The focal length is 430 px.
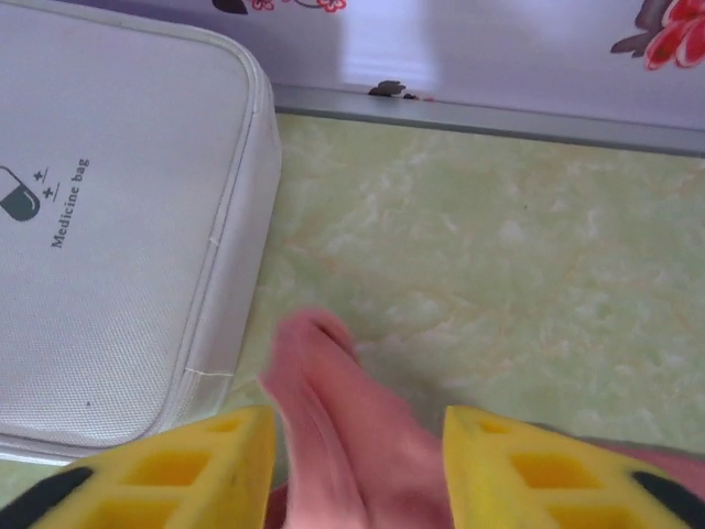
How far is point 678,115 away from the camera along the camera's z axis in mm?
379

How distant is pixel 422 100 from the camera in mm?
386

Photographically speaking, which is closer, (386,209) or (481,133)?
(386,209)

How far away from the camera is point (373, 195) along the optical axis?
1.144 feet

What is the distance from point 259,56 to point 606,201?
0.31 m

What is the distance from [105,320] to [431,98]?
0.31 m

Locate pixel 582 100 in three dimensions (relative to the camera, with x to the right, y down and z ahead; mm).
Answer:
(200, -142, 374)

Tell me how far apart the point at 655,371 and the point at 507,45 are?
0.894 feet

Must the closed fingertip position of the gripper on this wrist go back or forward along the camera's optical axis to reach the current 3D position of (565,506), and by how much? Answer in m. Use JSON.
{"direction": "back", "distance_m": 0.038}

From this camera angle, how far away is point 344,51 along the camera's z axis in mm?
343

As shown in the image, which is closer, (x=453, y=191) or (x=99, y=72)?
(x=99, y=72)

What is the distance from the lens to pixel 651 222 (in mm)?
359

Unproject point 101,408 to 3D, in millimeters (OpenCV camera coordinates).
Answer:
(-123, 71, 211)

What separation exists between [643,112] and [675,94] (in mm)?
26

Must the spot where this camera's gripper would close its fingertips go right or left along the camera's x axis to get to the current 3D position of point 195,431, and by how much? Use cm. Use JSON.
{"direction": "left", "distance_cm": 2.9}

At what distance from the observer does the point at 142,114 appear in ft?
0.83

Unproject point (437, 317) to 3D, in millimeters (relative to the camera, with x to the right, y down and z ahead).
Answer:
(64, 41, 327)

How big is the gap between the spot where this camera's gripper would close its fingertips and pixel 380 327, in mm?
228

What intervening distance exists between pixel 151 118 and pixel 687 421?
424mm

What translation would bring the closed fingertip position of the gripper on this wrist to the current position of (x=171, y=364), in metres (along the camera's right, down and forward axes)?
(-0.093, 0.021, 0.124)

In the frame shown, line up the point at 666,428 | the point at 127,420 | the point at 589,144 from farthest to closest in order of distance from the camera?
the point at 589,144 → the point at 666,428 → the point at 127,420

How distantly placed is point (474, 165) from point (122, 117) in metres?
0.26

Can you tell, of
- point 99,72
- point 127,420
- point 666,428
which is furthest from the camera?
point 666,428

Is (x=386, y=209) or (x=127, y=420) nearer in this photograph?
(x=127, y=420)

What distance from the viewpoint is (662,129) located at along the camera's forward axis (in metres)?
0.38

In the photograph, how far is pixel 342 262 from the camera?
0.33 m

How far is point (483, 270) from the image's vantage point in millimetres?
338
